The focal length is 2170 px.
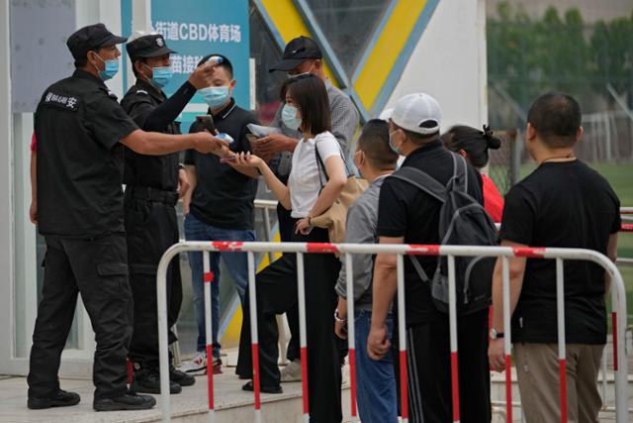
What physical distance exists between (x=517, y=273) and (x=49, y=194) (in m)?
3.42

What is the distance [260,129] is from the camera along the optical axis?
1235cm

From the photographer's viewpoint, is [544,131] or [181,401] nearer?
[544,131]

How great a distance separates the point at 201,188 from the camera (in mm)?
13368

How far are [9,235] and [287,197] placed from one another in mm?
2226

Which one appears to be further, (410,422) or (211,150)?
(211,150)

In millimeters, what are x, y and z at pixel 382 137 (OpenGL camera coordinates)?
(309, 349, -10195)

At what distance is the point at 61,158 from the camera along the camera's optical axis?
36.4ft

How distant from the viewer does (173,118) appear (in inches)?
456

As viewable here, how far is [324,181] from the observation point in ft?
37.2

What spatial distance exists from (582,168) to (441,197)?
63 cm

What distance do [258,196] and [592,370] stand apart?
821cm

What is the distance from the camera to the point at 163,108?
1150 centimetres

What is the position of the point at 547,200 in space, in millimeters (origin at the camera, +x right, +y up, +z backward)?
(917, 43, -8600)

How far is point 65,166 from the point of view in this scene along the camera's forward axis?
1106 cm

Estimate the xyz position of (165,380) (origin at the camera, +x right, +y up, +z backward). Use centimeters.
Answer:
(-69, -78, -995)

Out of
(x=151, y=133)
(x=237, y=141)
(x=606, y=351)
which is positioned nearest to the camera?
(x=151, y=133)

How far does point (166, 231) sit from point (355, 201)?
7.05 feet

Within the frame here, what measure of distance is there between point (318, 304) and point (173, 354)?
2482 mm

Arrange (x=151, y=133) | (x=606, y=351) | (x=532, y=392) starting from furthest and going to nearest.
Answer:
(x=606, y=351), (x=151, y=133), (x=532, y=392)

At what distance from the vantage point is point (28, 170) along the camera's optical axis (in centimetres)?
1323

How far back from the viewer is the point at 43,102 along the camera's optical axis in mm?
11199

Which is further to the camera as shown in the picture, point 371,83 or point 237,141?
point 371,83
